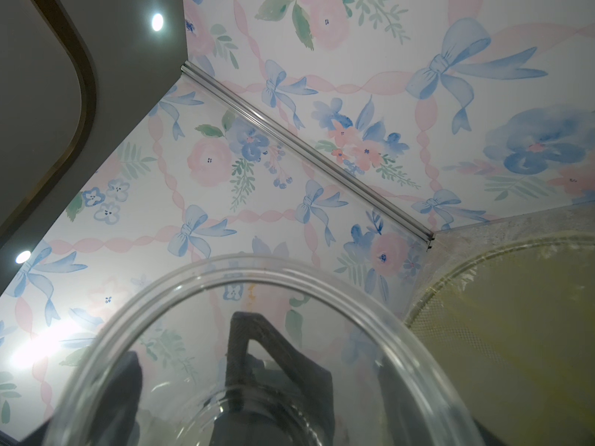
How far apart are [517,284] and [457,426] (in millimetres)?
282

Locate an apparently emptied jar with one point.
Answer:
[252, 264]

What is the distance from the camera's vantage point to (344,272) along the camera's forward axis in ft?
2.662

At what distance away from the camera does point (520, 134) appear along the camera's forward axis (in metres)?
0.512

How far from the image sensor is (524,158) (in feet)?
1.792

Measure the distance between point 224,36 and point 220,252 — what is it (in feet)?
1.730

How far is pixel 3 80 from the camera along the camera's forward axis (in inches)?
41.86

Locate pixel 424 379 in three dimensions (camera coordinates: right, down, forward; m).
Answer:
(0.038, 0.044, 0.081)

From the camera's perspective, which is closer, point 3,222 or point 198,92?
point 198,92

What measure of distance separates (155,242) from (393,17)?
67.7cm

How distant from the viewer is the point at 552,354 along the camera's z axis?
0.290 meters

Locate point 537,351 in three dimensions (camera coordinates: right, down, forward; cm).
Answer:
(24.7, 12.6, 29.6)

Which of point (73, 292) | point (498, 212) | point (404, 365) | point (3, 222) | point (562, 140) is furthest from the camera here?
point (3, 222)

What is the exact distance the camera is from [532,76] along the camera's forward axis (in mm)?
438

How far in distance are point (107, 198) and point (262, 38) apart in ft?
1.762

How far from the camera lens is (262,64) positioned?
25.21 inches

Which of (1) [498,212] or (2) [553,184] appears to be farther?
(1) [498,212]

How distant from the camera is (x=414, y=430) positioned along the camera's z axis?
8.3 centimetres
